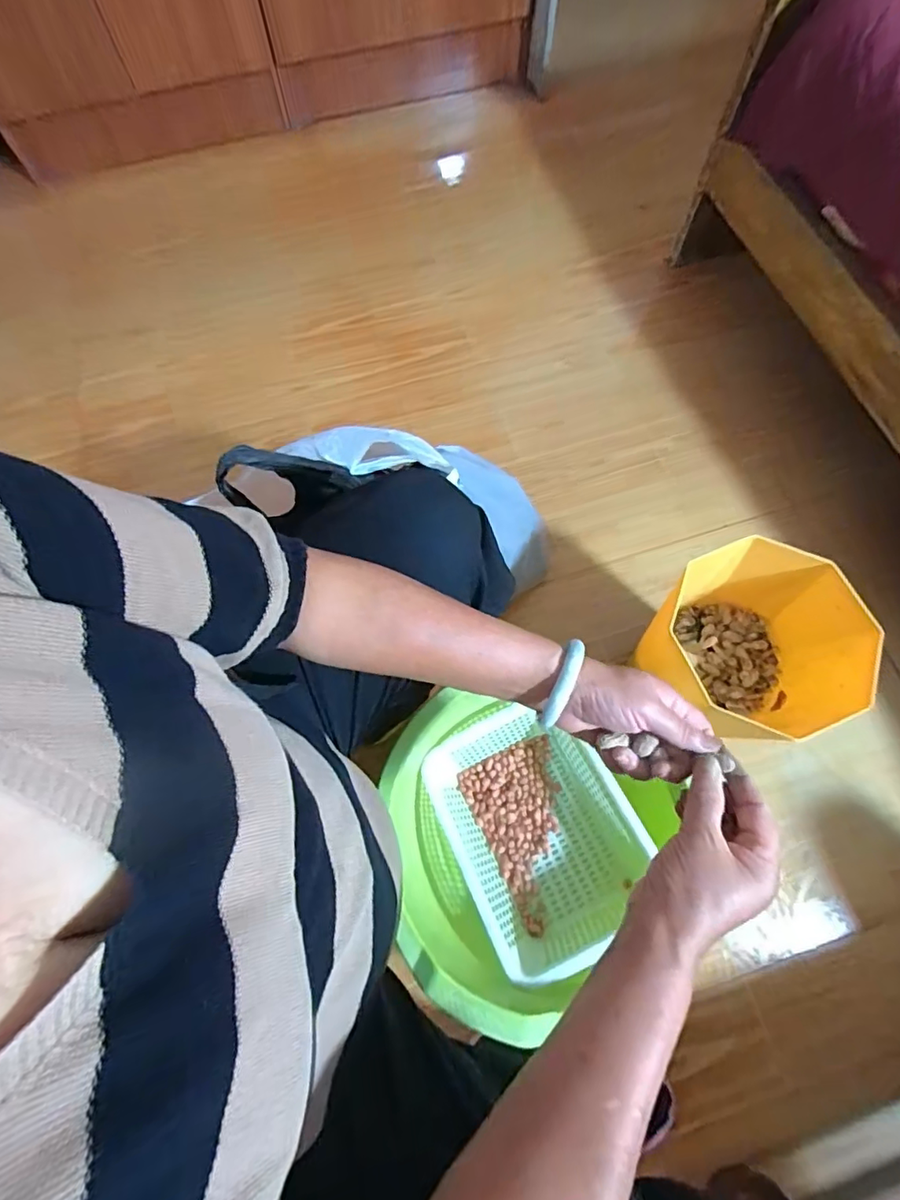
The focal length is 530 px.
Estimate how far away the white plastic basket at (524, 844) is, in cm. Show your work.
Opposite edges: (484, 717), (594, 965)
True size ≈ 36.1 cm
Size in pixels = √((594 - 484)² + (965 - 717)²) = 271 px
Distance = focal length · true size / size in pixels = 530 · 36.1 / 271 = 70.6 cm
